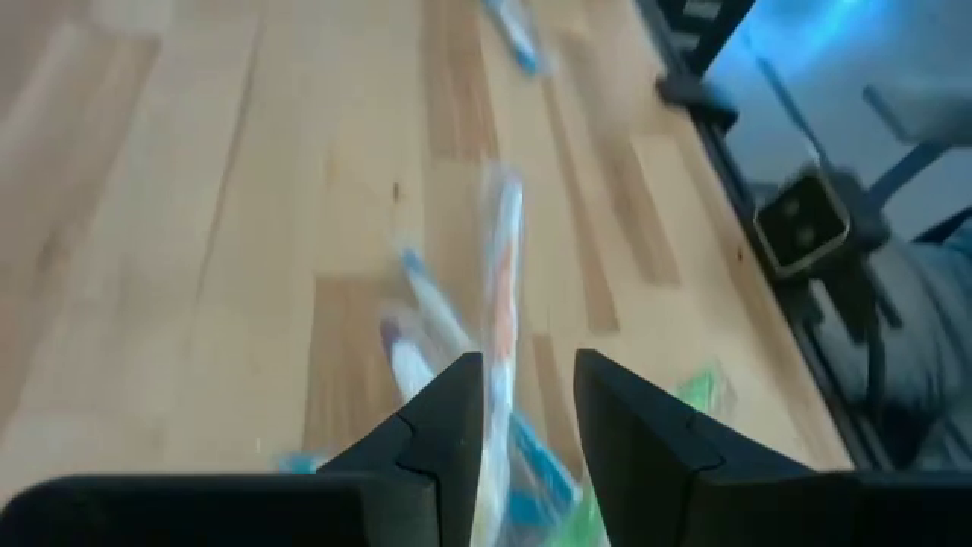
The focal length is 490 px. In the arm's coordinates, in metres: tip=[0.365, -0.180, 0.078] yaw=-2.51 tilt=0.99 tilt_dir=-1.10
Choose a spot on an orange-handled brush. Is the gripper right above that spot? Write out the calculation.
Orange-handled brush: pixel (504, 356)
Where the gripper would land: (462, 467)
Gap right in the picture ≈ 0.015 m
Gap up in the picture ≈ 0.044 m
Picture right, in the arm's axes = (cos(yaw), sin(yaw)) = (cos(-2.51), sin(-2.51)) = (-0.807, -0.590)
Picture up, in the arm's axes = (-sin(yaw), cos(yaw)) = (0.590, -0.807)
Move = gap right × picture right + gap up × picture up = 0.015 × (-0.807, -0.590) + 0.044 × (0.590, -0.807) = (0.014, -0.044) m
Goal = tip + move = (0.365, -0.180) + (0.014, -0.044) = (0.379, -0.224) m
Distance to move = √(0.014² + (-0.044)²) = 0.046 m
Lined up (within 0.02 m)? 0.046 ≥ 0.02, so no
